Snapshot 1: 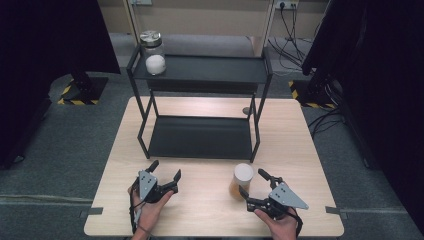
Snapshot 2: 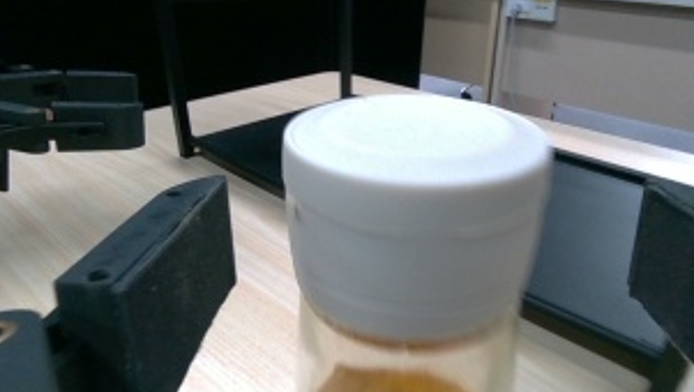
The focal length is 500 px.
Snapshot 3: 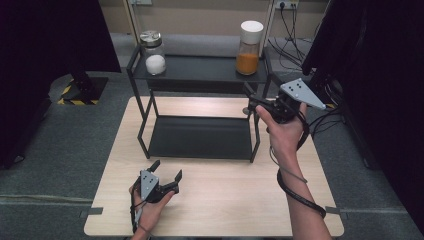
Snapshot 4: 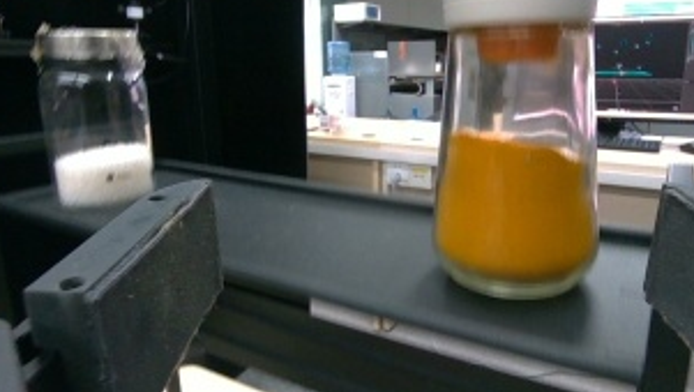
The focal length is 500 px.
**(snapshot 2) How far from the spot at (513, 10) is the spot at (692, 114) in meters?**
Looks like 0.61 metres.

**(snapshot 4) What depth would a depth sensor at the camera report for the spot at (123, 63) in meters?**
Depth: 0.29 metres.

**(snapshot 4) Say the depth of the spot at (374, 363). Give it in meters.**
The depth is 0.28 metres.

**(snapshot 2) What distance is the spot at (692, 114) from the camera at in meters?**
The camera is 1.27 metres from the spot at (692, 114).

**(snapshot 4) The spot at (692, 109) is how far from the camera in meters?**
That's 1.44 metres.

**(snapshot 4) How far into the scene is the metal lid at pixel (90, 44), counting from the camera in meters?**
Roughly 0.28 metres.

